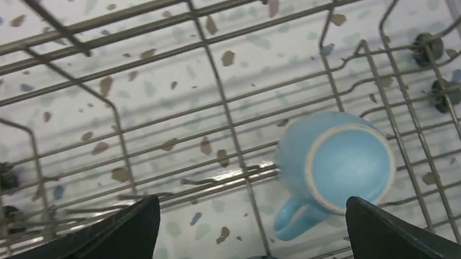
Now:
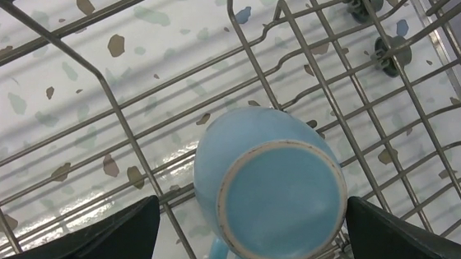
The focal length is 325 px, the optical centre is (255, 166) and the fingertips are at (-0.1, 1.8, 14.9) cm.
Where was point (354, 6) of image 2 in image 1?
[418, 53]
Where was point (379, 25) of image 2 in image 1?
[437, 70]
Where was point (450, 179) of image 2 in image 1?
out of view
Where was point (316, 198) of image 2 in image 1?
[374, 167]
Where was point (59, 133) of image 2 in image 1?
[174, 114]
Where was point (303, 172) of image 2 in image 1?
[367, 148]
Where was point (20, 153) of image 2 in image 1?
[143, 124]
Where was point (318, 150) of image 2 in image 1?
[379, 135]
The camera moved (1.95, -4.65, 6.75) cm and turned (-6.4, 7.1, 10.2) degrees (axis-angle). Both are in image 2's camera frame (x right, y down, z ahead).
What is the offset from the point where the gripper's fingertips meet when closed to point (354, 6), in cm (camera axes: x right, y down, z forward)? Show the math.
In image 1: (418, 53)
Lens distortion: small
Without the rotation = (418, 53) rotated by (6.4, -7.1, -10.2) degrees = (352, -7)
Shift in y = -7 - 6 = -13 px
Pixels from centre = -7 - 166 = -173 px
Depth = (focal length × move down - pixels from centre × move ahead) / shift = (325 × (-4.65) - (-173) × 6.75) / (-13) = (-1511.25 - (-1167.75)) / (-13) = -343.5 / (-13) = 26.4 cm
Right of the camera ≈ 8.2 cm
Down from the camera ≈ -13.1 cm
Offset = (right, down, depth) - fingertips = (8.2, -13.1, 26.4) - (-0.1, 1.8, 14.9) = (8.3, -14.9, 11.5) cm
Would the fingertips close on that exact spot? no
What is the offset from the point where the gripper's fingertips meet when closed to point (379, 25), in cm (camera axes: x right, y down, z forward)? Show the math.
In image 1: (437, 70)
Lens distortion: small, but the shift is too small to rely on once the turn is undone
Estimated depth ≈ 25.5 cm
Right of the camera ≈ 9.9 cm
Down from the camera ≈ -11.2 cm
Offset = (right, down, depth) - fingertips = (9.9, -11.2, 25.5) - (-0.1, 1.8, 14.9) = (10.0, -13.0, 10.6) cm
Would the fingertips close on that exact spot? no
